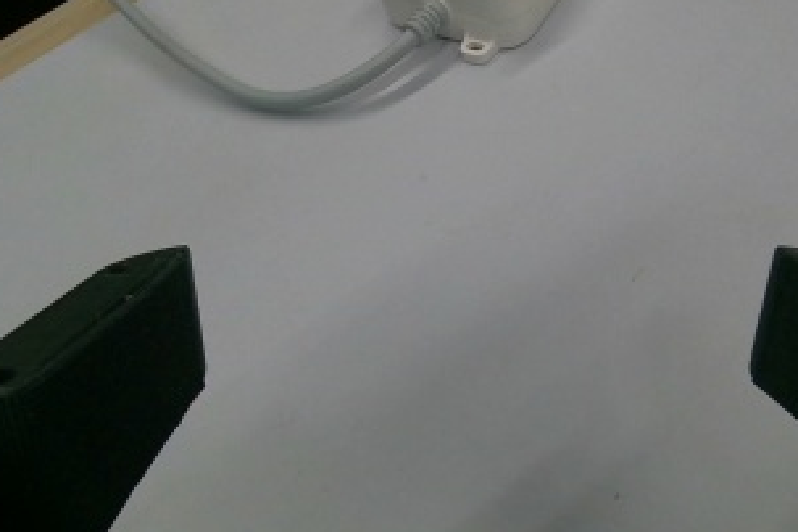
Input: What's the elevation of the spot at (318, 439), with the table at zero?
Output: Approx. 0.0 cm
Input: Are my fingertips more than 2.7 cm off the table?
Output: Yes
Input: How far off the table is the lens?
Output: Approx. 15.4 cm
